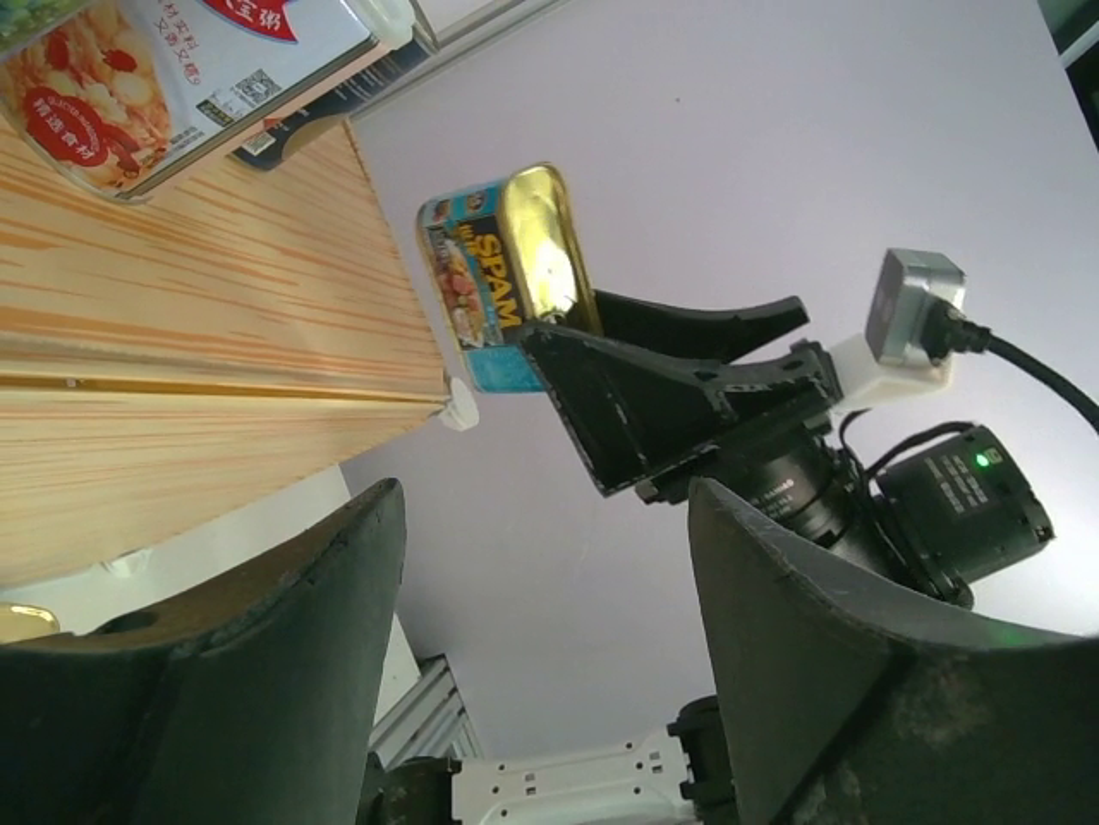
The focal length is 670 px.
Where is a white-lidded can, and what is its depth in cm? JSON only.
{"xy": [139, 90], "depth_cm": 20.6}
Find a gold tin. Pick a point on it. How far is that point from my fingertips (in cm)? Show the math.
Where the fingertips would meet: pixel (544, 497), depth ≈ 14.9 cm
Gold tin: pixel (498, 241), depth ≈ 27.0 cm
Ahead = object depth - fingertip depth = 27.0 - 14.9 = 12.1 cm
Right of the fingertips ≈ -2.0 cm
Down from the fingertips ≈ -8.8 cm
Straight-line distance = √(ahead² + right² + down²) = √(12.1² + (-2.0)² + (-8.8)²) = 15.1 cm
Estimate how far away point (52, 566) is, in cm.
43.2
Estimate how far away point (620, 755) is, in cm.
54.0
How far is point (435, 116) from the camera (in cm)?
86.4
